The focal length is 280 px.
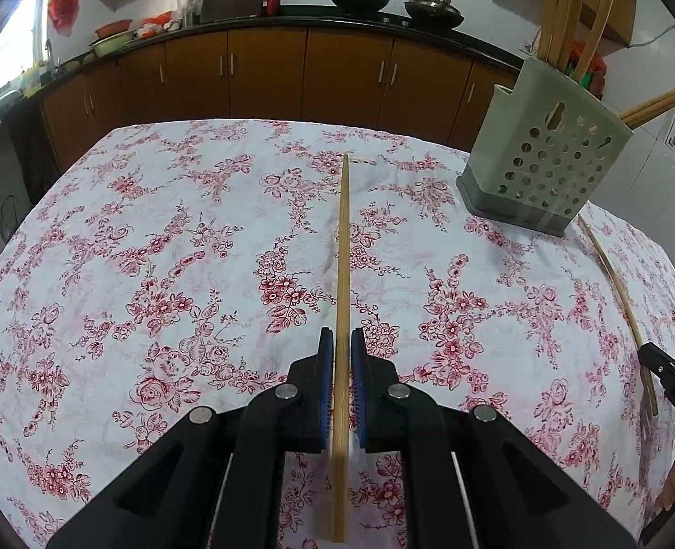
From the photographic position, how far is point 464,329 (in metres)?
0.145

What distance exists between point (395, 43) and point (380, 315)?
1284 mm

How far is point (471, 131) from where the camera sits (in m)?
1.175

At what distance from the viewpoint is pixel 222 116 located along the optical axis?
119.8 cm

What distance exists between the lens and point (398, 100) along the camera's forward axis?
1.105 m

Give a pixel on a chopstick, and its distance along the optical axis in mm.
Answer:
(342,264), 152 mm

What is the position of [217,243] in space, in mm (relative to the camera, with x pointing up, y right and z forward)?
(19, -75, 162)

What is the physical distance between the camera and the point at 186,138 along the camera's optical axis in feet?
0.814

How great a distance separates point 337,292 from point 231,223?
87 mm

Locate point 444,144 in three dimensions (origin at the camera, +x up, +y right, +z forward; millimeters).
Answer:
(676, 555, 1260)

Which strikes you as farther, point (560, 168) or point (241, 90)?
point (241, 90)

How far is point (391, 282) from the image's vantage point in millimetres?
160

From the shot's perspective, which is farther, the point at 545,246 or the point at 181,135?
the point at 181,135

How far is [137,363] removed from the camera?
0.356 feet

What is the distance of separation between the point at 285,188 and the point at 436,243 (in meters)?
0.119

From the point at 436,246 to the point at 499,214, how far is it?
8.8 cm

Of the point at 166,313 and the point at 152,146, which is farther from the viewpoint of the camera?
the point at 152,146

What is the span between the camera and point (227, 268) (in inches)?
5.97
